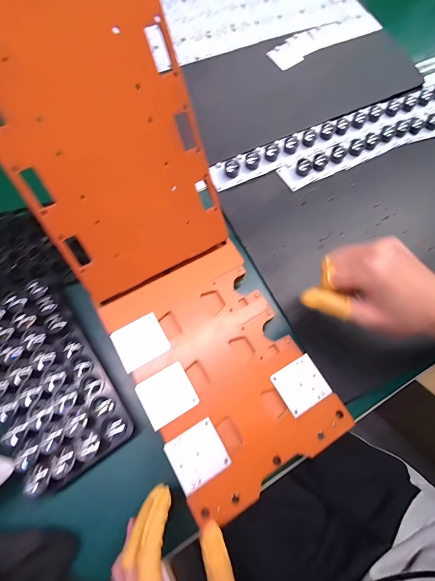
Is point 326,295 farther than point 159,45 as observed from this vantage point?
No

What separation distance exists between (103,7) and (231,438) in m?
0.360

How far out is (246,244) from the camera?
0.379 metres

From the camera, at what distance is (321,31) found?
492 millimetres

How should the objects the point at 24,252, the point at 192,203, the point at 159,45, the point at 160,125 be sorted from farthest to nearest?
the point at 159,45 → the point at 24,252 → the point at 192,203 → the point at 160,125

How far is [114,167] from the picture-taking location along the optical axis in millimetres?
249

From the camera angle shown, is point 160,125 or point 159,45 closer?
point 160,125

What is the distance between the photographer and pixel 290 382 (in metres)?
0.286

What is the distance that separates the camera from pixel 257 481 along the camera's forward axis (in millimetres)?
255

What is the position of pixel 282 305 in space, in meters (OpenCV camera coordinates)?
(0.080, 0.018, 0.350)

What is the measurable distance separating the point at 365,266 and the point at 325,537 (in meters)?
0.385

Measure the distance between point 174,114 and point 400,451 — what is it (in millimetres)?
1155

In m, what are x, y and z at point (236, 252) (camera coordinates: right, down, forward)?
(0.022, -0.046, 0.337)

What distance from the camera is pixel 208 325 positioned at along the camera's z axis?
11.97 inches

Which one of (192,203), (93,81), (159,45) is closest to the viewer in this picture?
(93,81)

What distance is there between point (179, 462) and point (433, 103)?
2.166ft

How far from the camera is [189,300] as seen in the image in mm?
313

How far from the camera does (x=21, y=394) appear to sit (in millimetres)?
270

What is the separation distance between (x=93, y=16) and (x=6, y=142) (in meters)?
0.109

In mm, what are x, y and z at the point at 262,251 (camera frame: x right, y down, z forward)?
(60, -52, 379)

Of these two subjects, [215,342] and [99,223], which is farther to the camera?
[215,342]

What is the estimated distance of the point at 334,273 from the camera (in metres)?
0.264

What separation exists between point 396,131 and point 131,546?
1.977 ft
